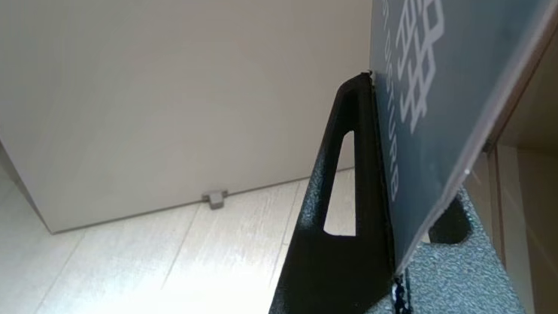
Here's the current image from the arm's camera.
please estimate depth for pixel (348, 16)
77.5 cm.
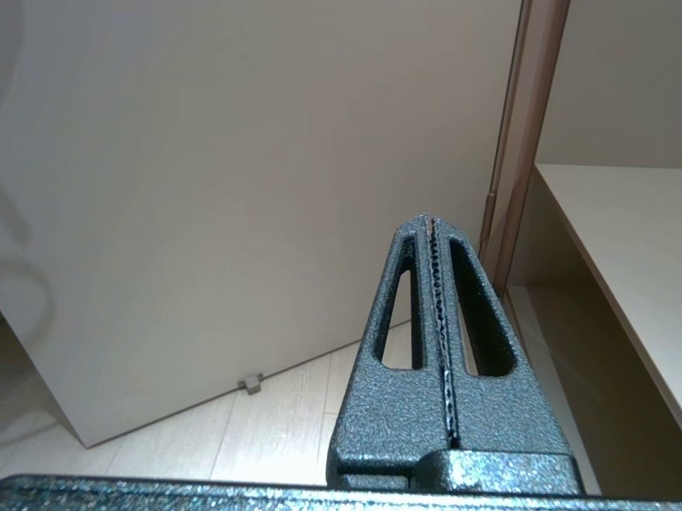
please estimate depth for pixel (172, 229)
75.8 cm.
